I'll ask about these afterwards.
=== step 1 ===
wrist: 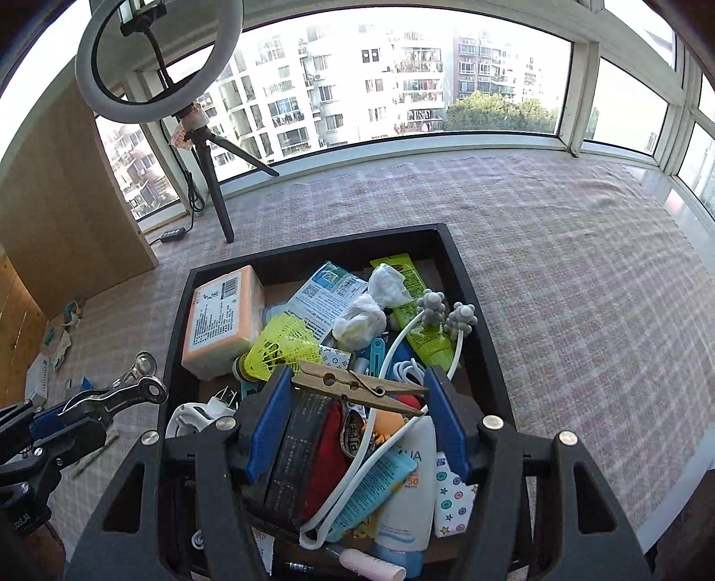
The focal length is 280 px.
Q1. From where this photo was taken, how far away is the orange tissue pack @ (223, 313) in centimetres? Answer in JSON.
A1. {"estimate_cm": 25.0}

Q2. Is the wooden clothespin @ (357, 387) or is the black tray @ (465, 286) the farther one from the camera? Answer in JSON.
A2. {"estimate": "black tray"}

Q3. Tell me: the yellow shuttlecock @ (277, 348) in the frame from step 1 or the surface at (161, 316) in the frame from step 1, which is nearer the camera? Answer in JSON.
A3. {"estimate": "yellow shuttlecock @ (277, 348) in the frame from step 1"}

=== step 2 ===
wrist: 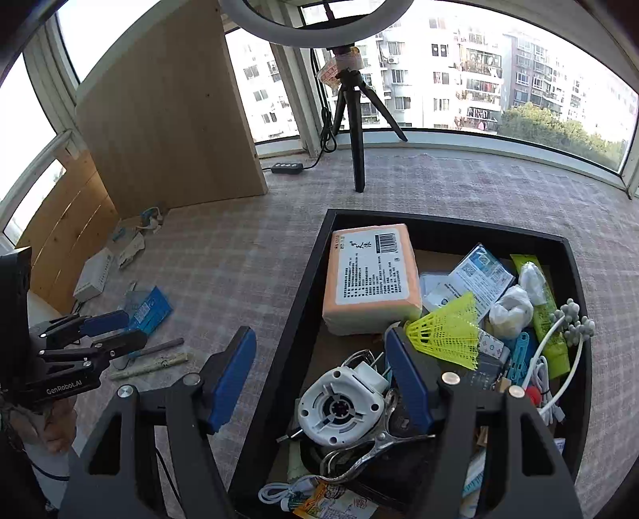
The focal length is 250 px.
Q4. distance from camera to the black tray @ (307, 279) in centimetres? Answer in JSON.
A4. {"estimate_cm": 24.0}

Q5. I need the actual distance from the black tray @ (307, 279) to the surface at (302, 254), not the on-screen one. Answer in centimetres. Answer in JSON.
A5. {"estimate_cm": 8.8}

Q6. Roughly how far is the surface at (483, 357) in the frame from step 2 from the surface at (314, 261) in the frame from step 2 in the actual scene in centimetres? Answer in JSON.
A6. {"estimate_cm": 18.5}

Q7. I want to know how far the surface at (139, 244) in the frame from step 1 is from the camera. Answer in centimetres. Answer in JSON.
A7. {"estimate_cm": 36.3}

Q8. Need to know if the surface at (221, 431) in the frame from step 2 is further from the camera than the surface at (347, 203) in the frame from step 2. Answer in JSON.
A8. {"estimate": false}

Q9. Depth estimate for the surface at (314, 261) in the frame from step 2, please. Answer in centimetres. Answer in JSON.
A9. {"estimate_cm": 25.2}

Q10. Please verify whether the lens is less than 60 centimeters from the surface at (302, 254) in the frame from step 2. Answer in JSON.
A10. {"estimate": true}

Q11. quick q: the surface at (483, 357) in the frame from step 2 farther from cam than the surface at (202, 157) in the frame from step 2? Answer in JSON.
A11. {"estimate": false}

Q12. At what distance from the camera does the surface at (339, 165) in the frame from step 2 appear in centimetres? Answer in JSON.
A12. {"estimate_cm": 42.6}

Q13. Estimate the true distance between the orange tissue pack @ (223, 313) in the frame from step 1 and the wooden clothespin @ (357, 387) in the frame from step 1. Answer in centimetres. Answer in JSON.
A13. {"estimate_cm": 19.4}

